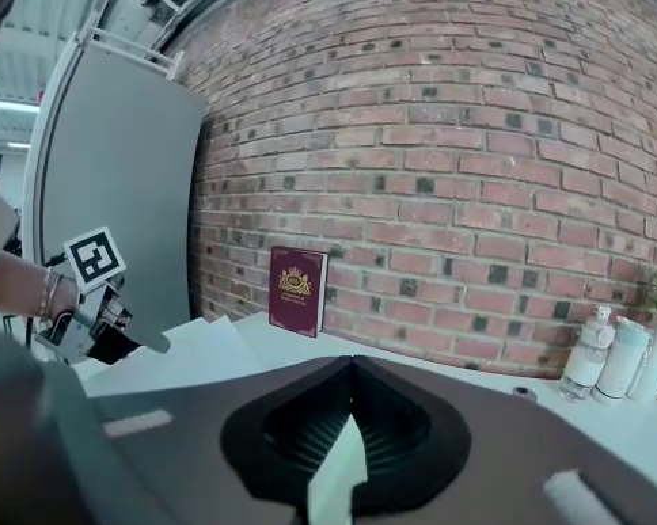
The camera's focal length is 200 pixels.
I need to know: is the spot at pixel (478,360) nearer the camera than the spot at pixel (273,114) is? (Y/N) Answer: Y
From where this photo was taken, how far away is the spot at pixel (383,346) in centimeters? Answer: 47.7
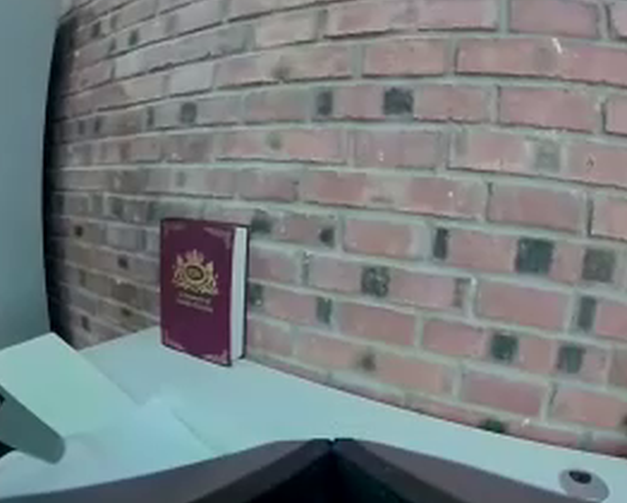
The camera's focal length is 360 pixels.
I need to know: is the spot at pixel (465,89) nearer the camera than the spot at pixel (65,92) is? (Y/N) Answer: Y
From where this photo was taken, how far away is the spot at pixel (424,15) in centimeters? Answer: 39.6
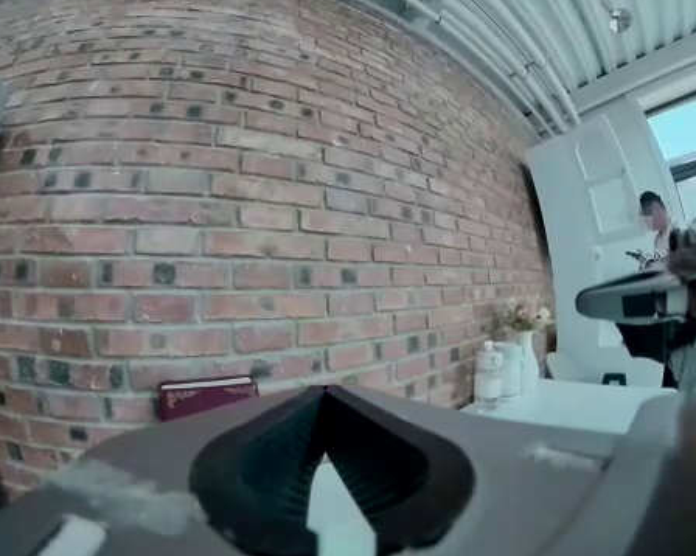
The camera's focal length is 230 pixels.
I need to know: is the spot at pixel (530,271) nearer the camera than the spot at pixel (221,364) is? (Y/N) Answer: N
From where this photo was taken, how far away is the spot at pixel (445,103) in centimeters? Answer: 84.9
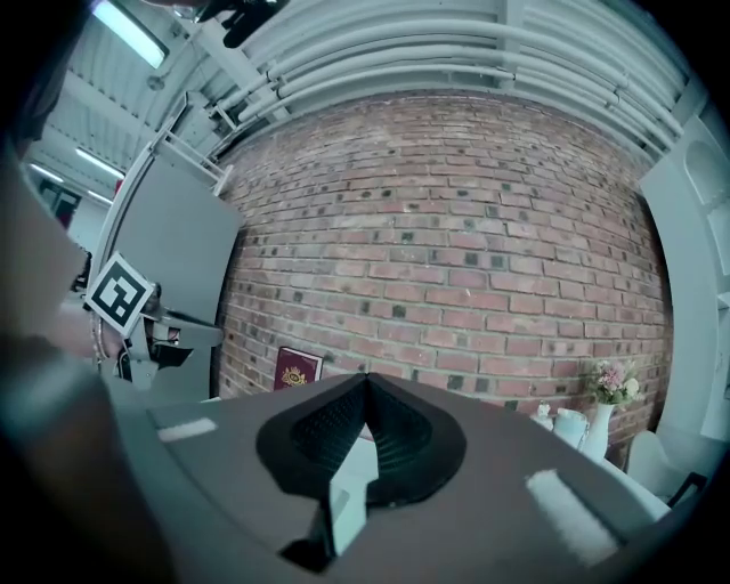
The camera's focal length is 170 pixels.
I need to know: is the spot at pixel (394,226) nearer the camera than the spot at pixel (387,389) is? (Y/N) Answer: N
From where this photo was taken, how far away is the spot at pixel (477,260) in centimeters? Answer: 44.4
